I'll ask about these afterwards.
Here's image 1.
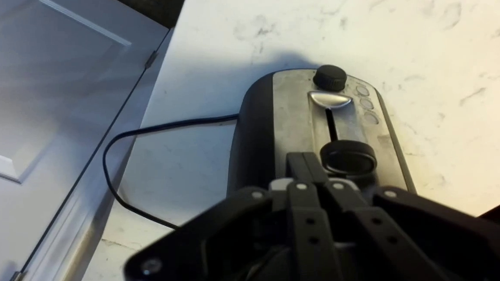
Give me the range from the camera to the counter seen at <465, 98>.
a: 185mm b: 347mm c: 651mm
b

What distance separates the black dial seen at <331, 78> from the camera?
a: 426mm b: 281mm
b

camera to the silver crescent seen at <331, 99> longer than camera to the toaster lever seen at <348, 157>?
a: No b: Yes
b

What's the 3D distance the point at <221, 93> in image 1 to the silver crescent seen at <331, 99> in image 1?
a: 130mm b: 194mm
a

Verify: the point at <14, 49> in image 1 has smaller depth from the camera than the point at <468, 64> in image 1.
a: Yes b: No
b

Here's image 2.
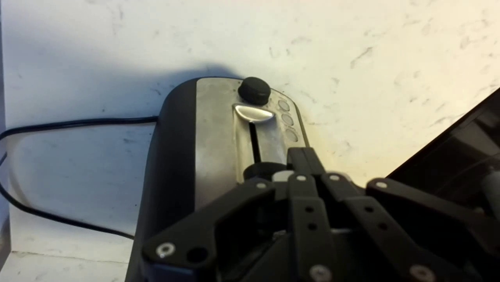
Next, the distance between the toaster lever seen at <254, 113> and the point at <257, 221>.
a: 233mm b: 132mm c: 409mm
b

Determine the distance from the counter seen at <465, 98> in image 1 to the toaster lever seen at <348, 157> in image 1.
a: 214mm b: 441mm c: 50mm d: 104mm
a

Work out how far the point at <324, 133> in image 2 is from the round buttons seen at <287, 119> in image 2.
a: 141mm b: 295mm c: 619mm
a

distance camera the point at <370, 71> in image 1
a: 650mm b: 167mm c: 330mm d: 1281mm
c

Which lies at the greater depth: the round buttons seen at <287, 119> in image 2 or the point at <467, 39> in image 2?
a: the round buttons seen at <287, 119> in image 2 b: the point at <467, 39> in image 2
b

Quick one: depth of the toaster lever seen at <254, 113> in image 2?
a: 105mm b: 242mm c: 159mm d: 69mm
b

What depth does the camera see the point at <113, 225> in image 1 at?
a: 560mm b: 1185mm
a

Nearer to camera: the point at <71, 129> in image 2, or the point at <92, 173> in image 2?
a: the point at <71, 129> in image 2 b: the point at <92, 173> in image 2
a

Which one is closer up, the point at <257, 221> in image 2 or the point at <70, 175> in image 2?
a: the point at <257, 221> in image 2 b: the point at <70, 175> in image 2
a

